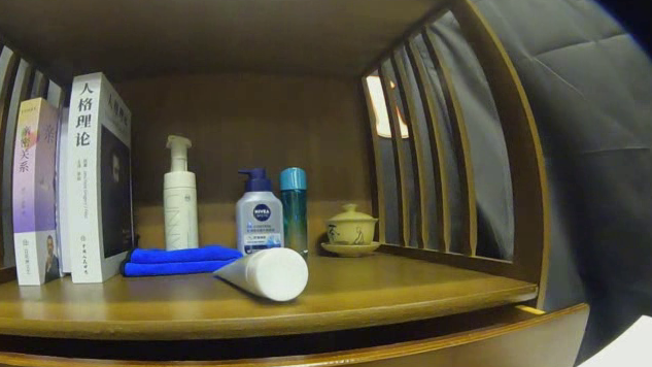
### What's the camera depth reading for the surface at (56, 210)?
approximately 28.4 centimeters

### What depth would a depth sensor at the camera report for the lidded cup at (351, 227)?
approximately 47.2 centimeters

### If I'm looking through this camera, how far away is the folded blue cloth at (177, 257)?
approximately 32.8 centimeters

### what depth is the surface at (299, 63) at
approximately 55.4 centimeters

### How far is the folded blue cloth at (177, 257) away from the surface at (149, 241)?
approximately 16.3 centimeters

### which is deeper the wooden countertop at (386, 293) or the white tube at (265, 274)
the wooden countertop

